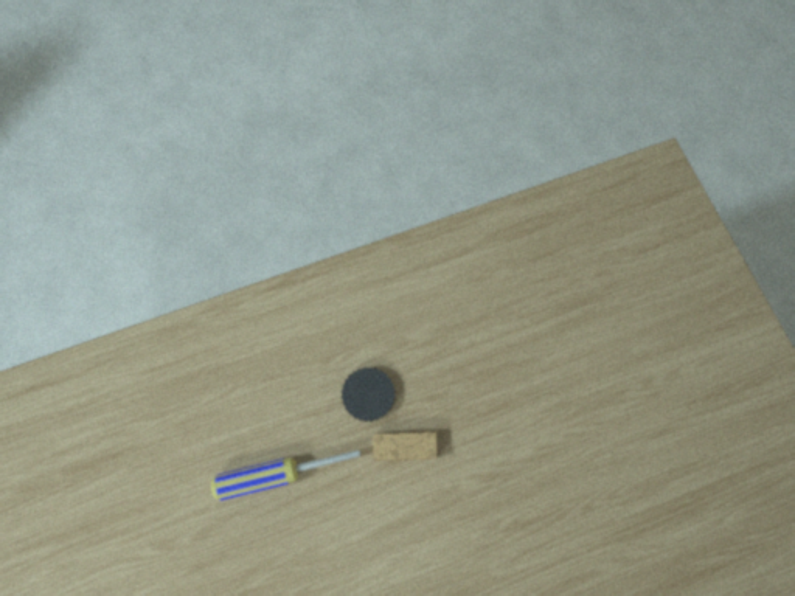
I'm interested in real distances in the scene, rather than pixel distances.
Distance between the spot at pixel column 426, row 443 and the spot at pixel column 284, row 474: 5.3in
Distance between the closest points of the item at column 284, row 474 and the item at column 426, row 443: 0.5in
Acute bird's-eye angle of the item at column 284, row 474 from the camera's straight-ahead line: 76 deg
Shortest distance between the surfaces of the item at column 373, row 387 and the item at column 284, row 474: 1.1in
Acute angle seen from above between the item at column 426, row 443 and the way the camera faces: 88 deg
